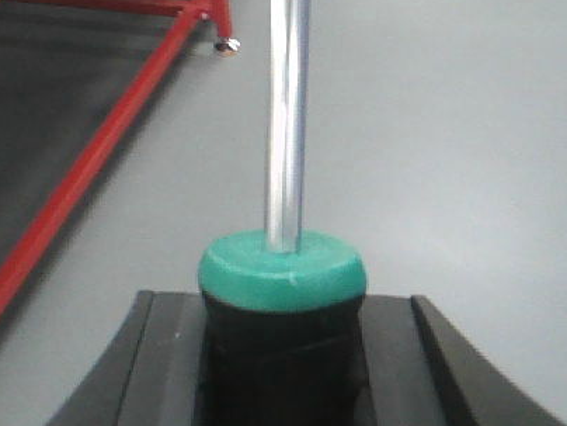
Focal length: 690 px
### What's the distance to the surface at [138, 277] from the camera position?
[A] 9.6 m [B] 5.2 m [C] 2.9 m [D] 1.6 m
[D]

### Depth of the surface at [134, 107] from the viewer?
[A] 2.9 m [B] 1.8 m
[B]

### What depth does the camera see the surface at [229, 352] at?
0.1 m

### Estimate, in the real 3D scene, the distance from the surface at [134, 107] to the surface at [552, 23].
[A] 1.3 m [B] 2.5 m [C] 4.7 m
[A]

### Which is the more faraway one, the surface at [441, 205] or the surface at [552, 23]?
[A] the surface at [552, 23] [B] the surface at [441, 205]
[A]

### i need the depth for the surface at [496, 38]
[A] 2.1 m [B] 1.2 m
[A]

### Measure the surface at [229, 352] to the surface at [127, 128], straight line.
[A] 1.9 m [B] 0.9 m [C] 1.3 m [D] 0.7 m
[A]

